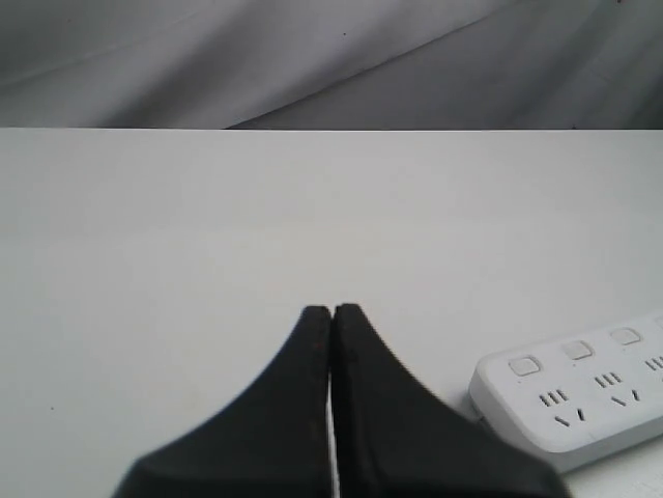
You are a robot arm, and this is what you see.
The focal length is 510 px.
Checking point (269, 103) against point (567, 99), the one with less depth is point (269, 103).
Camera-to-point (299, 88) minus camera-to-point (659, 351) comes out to 566 millimeters.
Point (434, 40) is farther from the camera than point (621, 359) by 599 millimeters.
